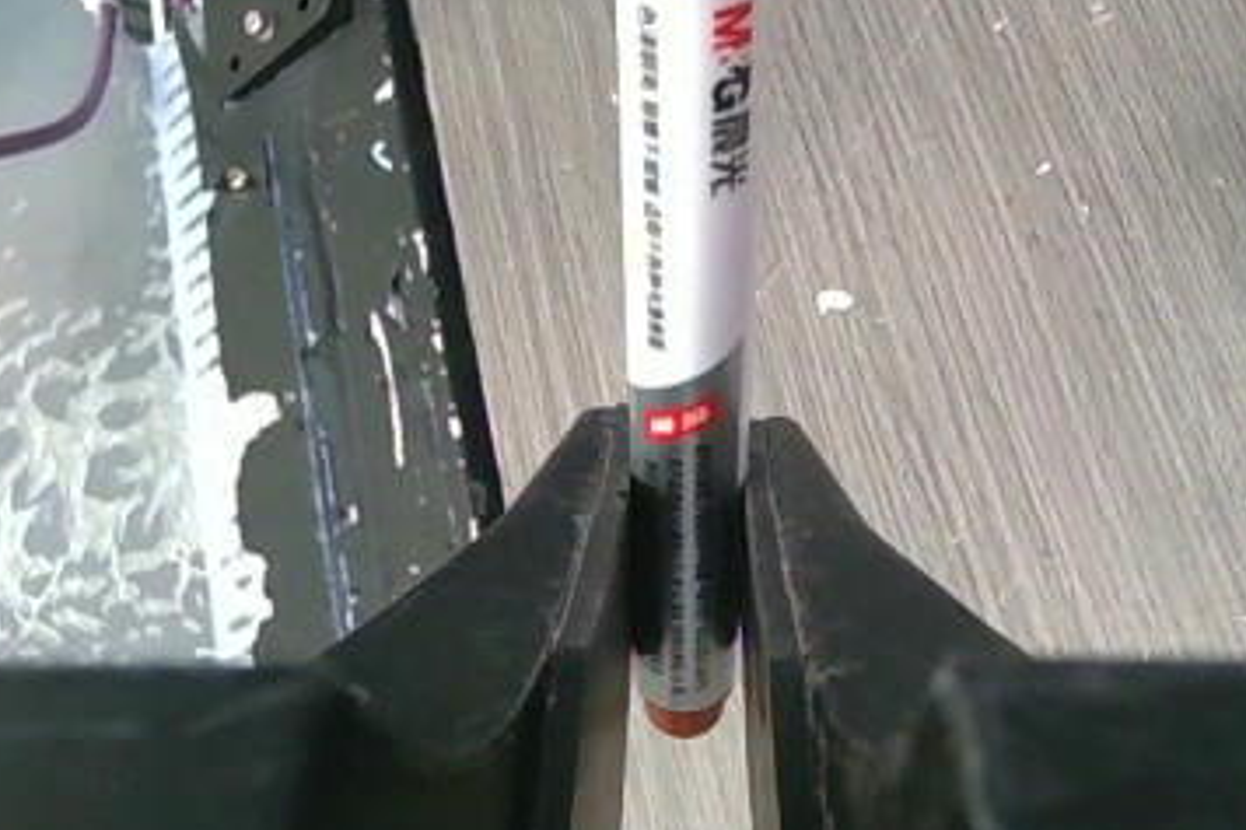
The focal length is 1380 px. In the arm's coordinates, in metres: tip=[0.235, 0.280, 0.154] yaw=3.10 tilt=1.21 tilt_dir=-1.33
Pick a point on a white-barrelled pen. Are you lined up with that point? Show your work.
White-barrelled pen: pixel (687, 208)
Going straight down, the gripper lands at: (1143, 516)
Error right in the picture ≈ 0.032 m (measured parallel to the ground, though from here the point appears left of the landing spot)
Error up in the picture ≈ 0.010 m
Picture right, in the arm's axes = (cos(yaw), sin(yaw)) = (cos(3.10), sin(3.10)) = (-0.999, 0.042)
Picture up, in the arm's axes = (-sin(yaw), cos(yaw)) = (-0.042, -0.999)
Move = error right × picture right + error up × picture up = 0.032 × (-0.999, 0.042) + 0.010 × (-0.042, -0.999) = (-0.032, -0.009) m
New position = tip + move = (0.235, 0.280) + (-0.032, -0.009) = (0.203, 0.271) m
Distance to move = √((-0.032)² + (-0.009)²) = 0.033 m
Lined up (within 0.02 m)? 0.033 ≥ 0.02, so no
